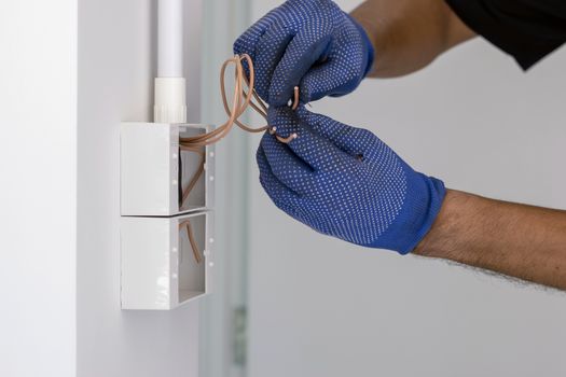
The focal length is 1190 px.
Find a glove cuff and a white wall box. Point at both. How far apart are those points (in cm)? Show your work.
Glove cuff: at (414, 214), depth ≈ 114.2 cm
White wall box: at (165, 261), depth ≈ 101.8 cm
Difference across the image ≈ 22.9 cm
Depth difference = 114.2 - 101.8 = 12.4 cm
Distance = sqrt(difference across the image^2 + depth difference^2) = sqrt(22.9^2 + 12.4^2) = 26.0 cm
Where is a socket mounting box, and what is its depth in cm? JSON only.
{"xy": [163, 169], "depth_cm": 100.8}
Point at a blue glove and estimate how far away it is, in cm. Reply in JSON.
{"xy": [345, 181], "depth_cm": 108.0}
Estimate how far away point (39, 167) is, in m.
0.95
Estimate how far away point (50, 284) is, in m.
0.95
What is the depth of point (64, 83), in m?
0.94
